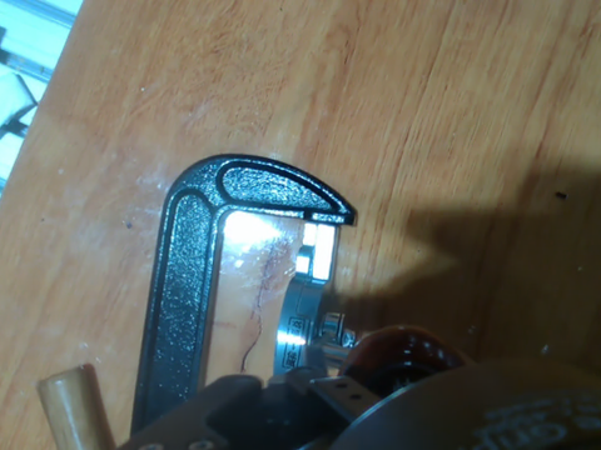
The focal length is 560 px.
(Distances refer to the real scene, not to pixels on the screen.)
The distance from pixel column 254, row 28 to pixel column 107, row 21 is 10.9 cm.
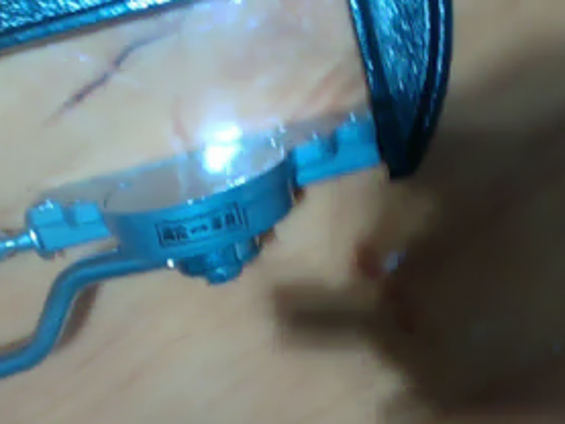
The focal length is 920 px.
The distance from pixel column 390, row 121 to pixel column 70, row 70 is 13.9 cm.
